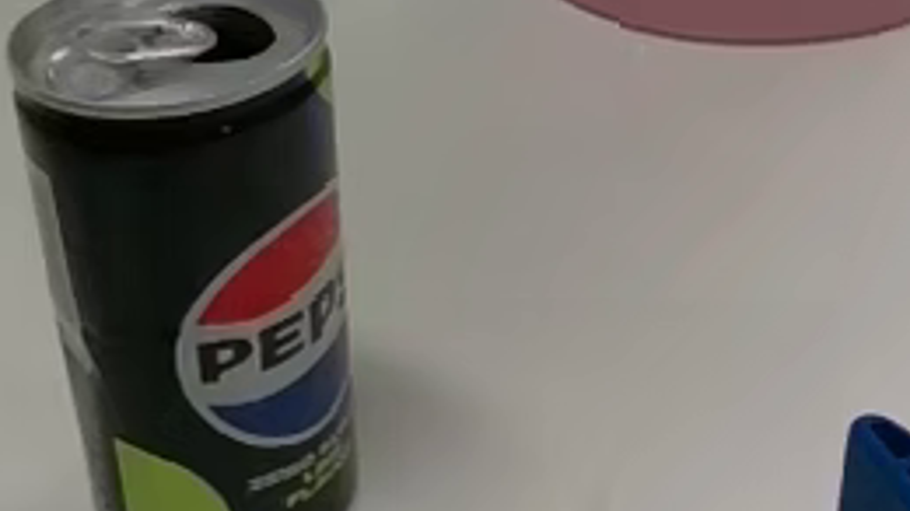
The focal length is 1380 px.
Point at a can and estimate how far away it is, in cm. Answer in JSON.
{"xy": [183, 187], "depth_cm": 21.0}
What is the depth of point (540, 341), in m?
0.310
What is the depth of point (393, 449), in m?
0.283
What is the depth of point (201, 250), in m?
0.216
